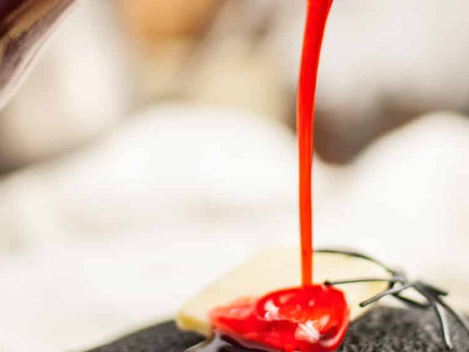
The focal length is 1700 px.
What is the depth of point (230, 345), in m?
0.352
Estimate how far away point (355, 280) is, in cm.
38.2
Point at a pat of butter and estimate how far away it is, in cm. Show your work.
Pixel: (280, 278)
Edges: (179, 308), (382, 268)
Apparent size = sqrt((382 - 179)^2 + (308 - 268)^2) = 207 px
Physical size: about 4.6 cm
Depth = focal length * physical size / apparent size = 1700 * 4.6 / 207 = 37.8 cm
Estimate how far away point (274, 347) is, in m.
0.348
